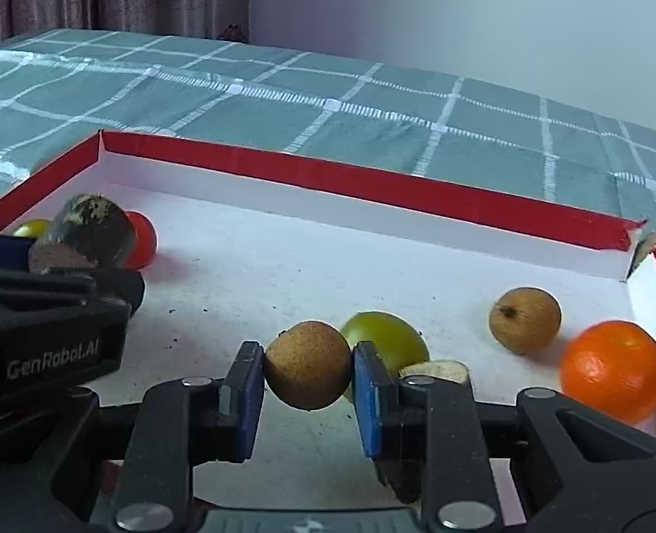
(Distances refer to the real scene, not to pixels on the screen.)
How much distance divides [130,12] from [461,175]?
0.888 metres

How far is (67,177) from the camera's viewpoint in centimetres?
27.9

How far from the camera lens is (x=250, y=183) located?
0.943 ft

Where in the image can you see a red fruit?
(141, 241)

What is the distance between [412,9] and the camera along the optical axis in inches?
41.27

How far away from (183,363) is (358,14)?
109.5 centimetres

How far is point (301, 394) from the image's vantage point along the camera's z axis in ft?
0.441

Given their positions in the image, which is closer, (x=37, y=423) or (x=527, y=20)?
(x=37, y=423)

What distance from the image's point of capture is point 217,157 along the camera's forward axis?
0.288 m

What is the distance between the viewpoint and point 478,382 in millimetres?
212

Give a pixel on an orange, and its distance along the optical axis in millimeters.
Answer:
(614, 370), 179 millimeters

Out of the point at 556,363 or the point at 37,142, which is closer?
the point at 556,363

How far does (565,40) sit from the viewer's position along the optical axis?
2.975ft

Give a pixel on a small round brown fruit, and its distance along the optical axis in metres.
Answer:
(308, 364), 0.135 metres

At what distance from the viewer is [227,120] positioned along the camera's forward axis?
1.333 ft

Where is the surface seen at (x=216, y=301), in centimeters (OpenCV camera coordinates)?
(-4.8, 1.5, 23.6)

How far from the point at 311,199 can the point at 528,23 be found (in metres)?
0.872

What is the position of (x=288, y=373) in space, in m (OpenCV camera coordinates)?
(-0.010, 0.026, 0.134)

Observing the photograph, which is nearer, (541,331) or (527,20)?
(541,331)

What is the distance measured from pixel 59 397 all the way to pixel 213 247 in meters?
0.182
